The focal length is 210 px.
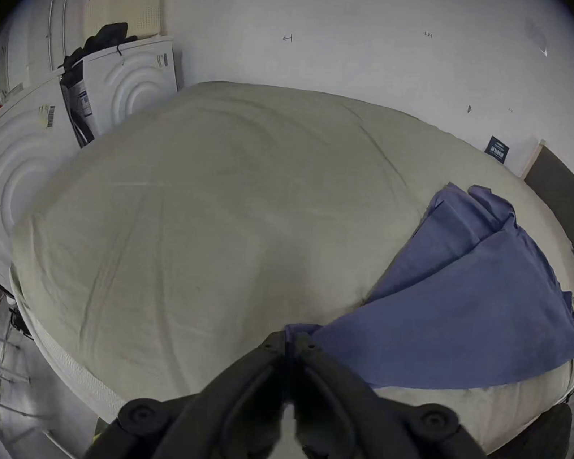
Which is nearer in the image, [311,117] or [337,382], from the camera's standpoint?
[337,382]

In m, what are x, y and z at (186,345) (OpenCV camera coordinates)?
(-0.082, 0.092, 0.135)

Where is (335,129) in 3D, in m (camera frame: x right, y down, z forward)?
(0.108, -0.228, 0.426)

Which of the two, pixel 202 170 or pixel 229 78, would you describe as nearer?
pixel 202 170

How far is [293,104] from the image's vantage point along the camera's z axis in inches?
21.77

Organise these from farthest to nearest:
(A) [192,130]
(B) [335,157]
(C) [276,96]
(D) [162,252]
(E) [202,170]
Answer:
(C) [276,96] > (A) [192,130] > (B) [335,157] > (E) [202,170] > (D) [162,252]

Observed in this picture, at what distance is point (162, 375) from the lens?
11.5 centimetres

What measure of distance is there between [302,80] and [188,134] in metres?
0.774

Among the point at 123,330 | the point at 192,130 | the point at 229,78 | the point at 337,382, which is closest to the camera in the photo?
the point at 337,382

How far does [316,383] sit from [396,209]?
25.6 centimetres

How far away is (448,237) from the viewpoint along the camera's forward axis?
203 mm

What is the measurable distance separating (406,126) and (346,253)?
2.167 ft

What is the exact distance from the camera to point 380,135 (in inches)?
17.63

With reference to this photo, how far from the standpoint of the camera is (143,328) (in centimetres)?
13.8

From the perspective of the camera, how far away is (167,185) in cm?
26.2

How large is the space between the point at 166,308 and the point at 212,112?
0.515 m

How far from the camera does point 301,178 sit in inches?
11.07

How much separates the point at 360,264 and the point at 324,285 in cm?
4.6

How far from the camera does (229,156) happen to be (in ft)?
1.027

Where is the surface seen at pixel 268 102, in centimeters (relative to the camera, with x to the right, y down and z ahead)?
(-5.6, -39.4, 55.7)

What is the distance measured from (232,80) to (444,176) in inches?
43.00

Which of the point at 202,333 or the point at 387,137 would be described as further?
the point at 387,137

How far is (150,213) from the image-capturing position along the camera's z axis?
22.7cm
